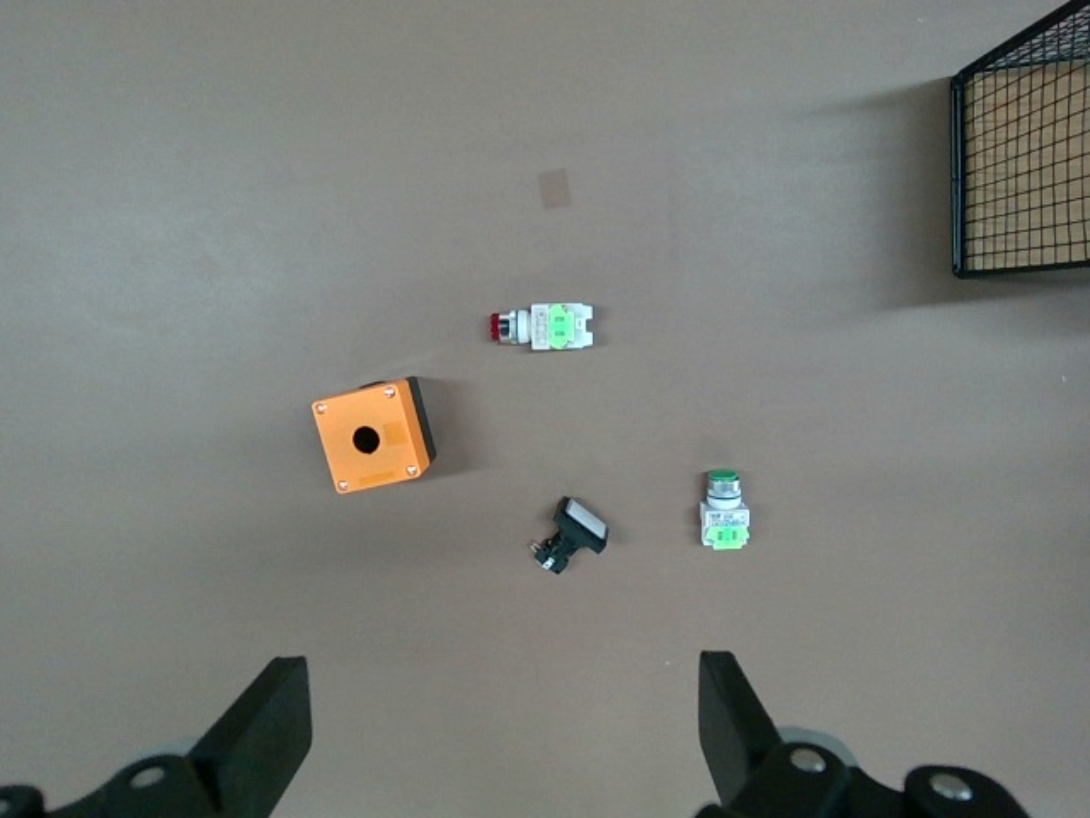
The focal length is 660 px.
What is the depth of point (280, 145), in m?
0.541
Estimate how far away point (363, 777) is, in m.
0.641
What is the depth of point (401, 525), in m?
0.595
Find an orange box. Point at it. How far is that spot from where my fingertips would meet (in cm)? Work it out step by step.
Where the fingertips would meet: at (508, 666), depth: about 16.4 cm
Orange box: at (372, 426), depth: about 51.4 cm
Forward = object depth - fingertip depth = 51.4 - 16.4 = 35.0 cm
Right of the fingertips: about -12.8 cm
Down from the fingertips: about -5.4 cm
Straight-line distance = sqrt(forward^2 + right^2 + down^2) = sqrt(35.0^2 + (-12.8)^2 + (-5.4)^2) = 37.7 cm
